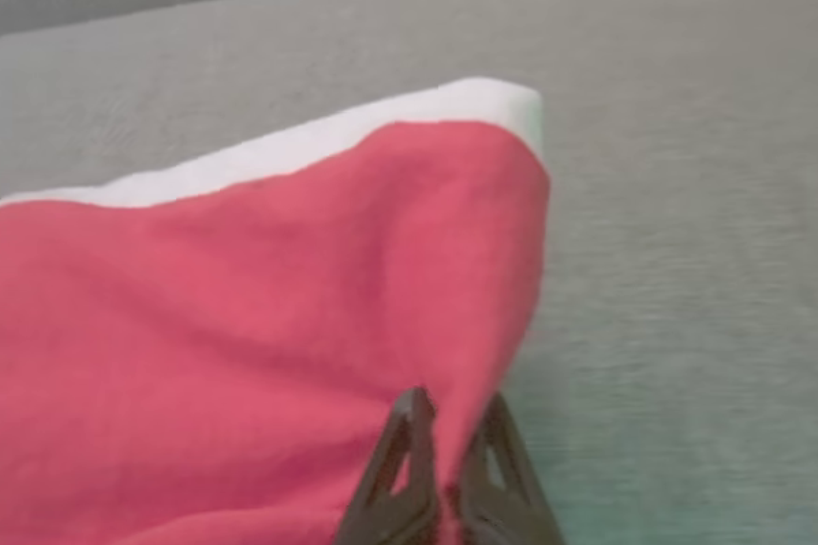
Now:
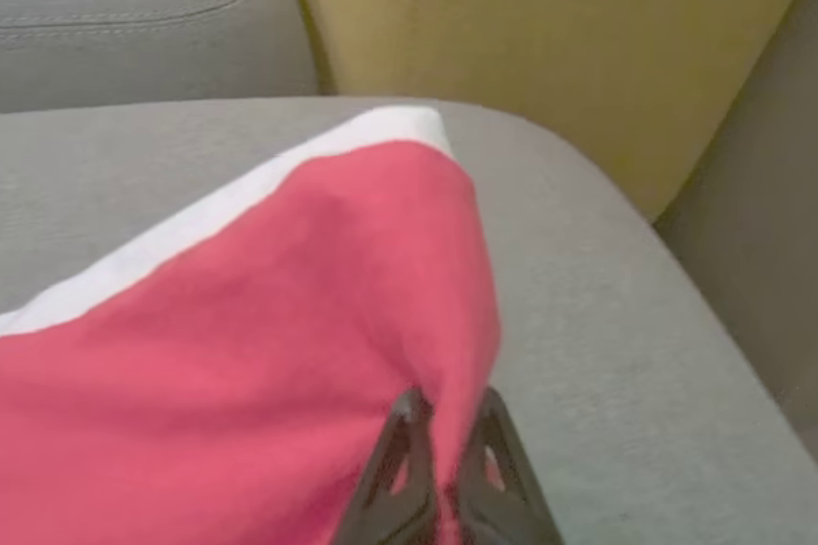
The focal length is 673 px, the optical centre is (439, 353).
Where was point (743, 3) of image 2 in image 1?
out of view
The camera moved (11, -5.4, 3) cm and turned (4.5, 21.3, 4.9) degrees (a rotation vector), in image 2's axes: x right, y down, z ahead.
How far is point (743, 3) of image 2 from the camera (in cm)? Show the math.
In image 1: out of view, so can't triangulate
Depth by eye ≈ 42.4 cm
